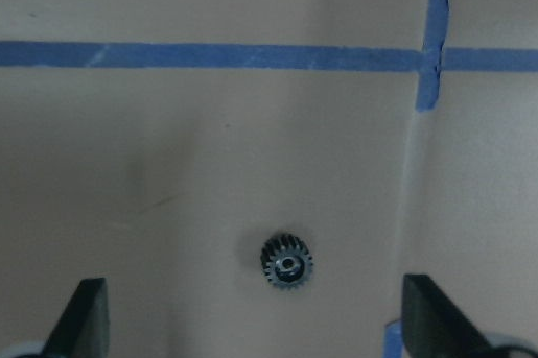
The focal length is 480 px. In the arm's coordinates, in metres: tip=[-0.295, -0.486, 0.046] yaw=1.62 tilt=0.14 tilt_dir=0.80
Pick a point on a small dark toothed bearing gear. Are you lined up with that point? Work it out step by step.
Small dark toothed bearing gear: pixel (286, 258)
Where the gripper would land: (231, 223)
Gap right in the picture ≈ 0.023 m
Gap up in the picture ≈ -0.015 m
Picture right, in the arm's axes = (cos(yaw), sin(yaw)) = (cos(1.62), sin(1.62)) = (-0.049, 0.999)
Picture up, in the arm's axes = (-sin(yaw), cos(yaw)) = (-0.999, -0.049)
Move = gap right × picture right + gap up × picture up = 0.023 × (-0.049, 0.999) + (-0.015) × (-0.999, -0.049) = (0.014, 0.024) m
New position = tip + move = (-0.295, -0.486) + (0.014, 0.024) = (-0.281, -0.462) m
Length of the move = √(0.014² + 0.024²) = 0.028 m
Lined up (within 0.02 m)? 0.028 ≥ 0.02, so no
